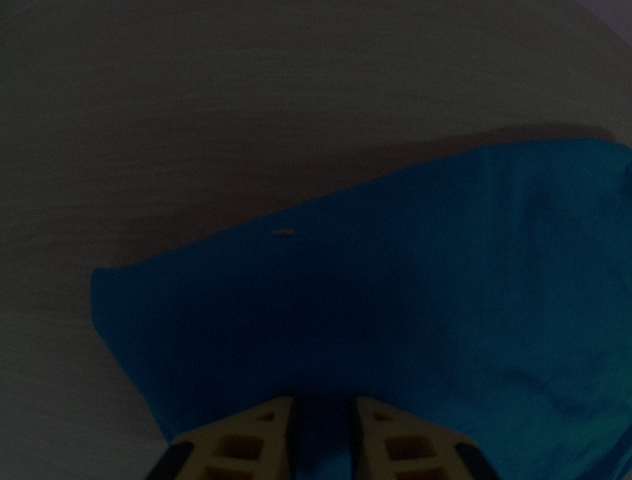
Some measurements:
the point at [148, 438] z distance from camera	87 millimetres
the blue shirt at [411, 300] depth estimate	95 millimetres
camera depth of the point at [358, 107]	100 millimetres
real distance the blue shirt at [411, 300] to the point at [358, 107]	63 millimetres
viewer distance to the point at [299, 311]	91 millimetres
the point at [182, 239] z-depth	91 millimetres
